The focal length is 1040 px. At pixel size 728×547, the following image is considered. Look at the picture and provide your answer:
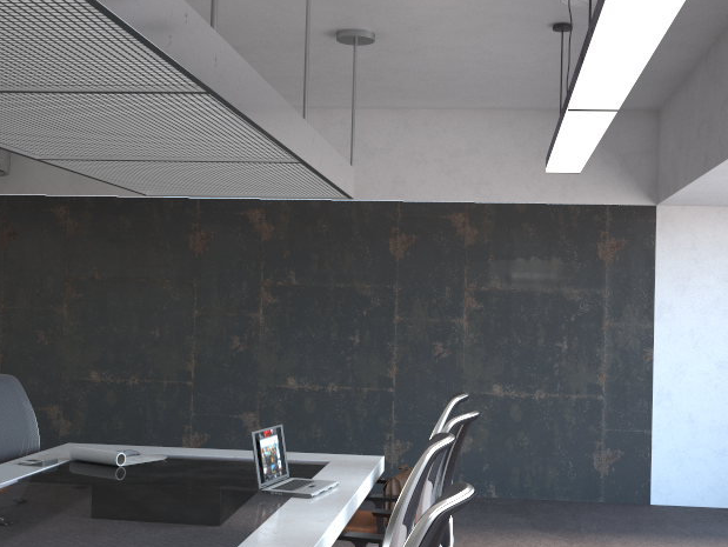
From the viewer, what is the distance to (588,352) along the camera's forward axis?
8.87m

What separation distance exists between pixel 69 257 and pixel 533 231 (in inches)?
164

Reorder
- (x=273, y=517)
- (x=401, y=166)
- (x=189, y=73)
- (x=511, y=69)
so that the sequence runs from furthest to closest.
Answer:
(x=401, y=166) → (x=511, y=69) → (x=273, y=517) → (x=189, y=73)

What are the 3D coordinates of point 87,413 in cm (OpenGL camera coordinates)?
(-248, -126, -941)

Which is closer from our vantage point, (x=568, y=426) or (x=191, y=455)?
(x=191, y=455)

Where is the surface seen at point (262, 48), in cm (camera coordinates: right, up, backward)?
(-69, 153, -715)

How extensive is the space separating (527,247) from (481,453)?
182cm

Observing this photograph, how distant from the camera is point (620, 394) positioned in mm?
8824

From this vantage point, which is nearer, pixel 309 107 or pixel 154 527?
pixel 154 527

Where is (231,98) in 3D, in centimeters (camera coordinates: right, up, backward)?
(-45, 60, -359)

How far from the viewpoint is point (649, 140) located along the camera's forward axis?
349 inches

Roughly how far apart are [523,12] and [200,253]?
14.0ft

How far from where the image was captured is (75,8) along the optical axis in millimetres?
2541

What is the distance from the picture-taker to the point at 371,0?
5.94 m

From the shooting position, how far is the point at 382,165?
9152 mm

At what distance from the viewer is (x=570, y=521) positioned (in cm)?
797

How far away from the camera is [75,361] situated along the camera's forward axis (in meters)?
9.45

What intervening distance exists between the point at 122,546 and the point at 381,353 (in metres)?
5.51

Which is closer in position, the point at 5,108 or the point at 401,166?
the point at 5,108

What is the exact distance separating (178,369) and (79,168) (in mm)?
3919

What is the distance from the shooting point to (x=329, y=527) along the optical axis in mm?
4063

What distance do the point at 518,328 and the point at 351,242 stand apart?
64.4 inches

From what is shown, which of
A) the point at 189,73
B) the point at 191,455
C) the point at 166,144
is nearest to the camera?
the point at 189,73
